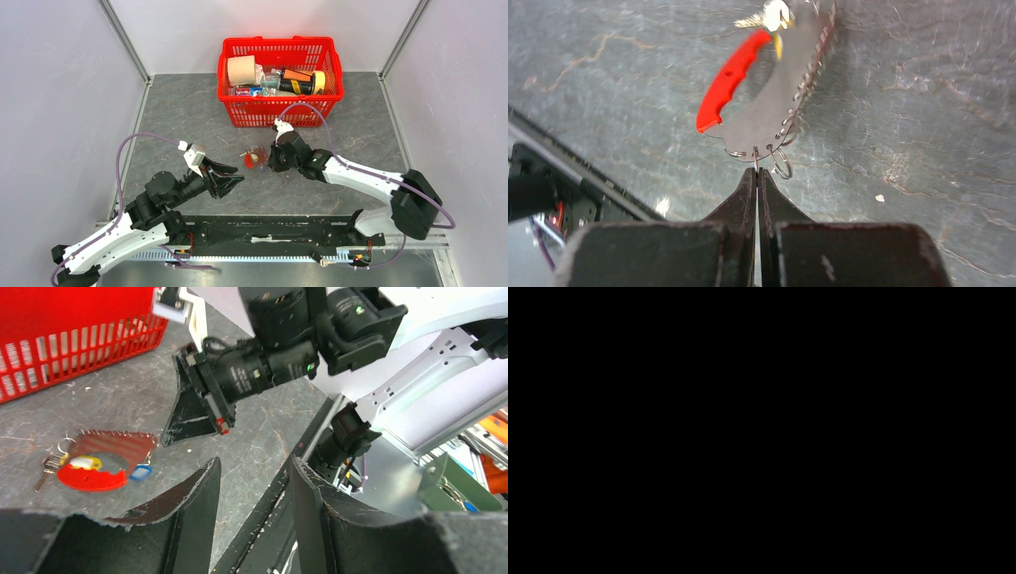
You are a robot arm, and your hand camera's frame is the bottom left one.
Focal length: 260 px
To bring the tool in line with the small metal keys near (x=49, y=466), nudge it left.
Looking down the gripper's axis, the fingertips are behind the small metal keys near (x=49, y=466) by 10.3 centimeters.
